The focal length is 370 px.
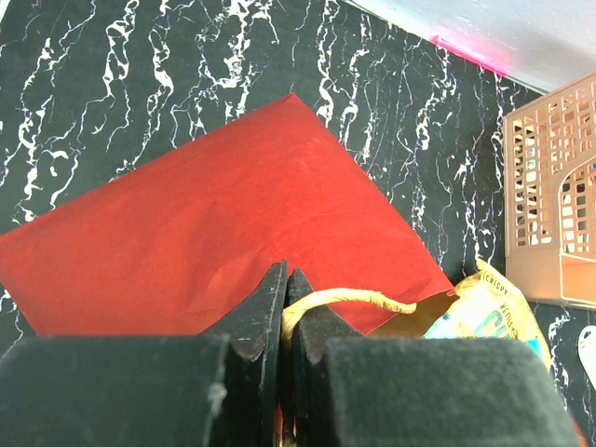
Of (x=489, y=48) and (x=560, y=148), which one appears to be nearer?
(x=560, y=148)

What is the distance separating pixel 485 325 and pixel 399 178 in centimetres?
23.4

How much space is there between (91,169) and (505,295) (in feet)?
1.815

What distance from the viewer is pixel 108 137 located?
16.38 inches

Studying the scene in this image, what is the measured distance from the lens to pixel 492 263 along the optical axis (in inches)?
22.74

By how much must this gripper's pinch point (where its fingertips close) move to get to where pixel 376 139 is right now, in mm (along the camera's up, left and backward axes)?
(148, -129, -393)

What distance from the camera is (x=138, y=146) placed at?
0.426 m

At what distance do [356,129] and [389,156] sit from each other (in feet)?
0.214

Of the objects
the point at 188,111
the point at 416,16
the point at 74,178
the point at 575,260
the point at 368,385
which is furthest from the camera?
the point at 416,16

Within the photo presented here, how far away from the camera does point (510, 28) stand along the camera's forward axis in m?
0.594

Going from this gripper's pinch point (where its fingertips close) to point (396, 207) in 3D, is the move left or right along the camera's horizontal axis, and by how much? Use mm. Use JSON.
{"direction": "right", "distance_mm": 156}

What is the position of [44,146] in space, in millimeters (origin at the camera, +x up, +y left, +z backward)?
(86, 269, -392)

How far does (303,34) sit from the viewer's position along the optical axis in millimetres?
529

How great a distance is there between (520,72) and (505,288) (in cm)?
42.3

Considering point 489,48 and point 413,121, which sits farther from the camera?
point 489,48

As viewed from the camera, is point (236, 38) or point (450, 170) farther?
point (450, 170)

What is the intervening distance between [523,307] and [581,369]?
21.0cm

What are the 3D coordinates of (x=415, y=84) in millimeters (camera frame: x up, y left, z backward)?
(229, -201, -587)

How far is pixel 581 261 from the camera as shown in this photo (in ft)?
1.736

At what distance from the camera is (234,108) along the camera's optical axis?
1.556 ft

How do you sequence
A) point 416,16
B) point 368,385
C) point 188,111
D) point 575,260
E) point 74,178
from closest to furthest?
point 368,385 < point 74,178 < point 188,111 < point 575,260 < point 416,16

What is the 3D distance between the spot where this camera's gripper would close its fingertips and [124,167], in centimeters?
34.0

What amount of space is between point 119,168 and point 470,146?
1.751 ft

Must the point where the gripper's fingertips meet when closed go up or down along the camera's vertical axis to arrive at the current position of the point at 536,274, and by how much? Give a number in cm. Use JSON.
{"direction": "down", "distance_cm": 5.2}

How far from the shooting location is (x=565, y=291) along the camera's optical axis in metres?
0.562

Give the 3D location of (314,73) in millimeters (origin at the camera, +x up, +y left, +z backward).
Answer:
(220, -33, -525)

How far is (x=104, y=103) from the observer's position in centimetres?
42.1
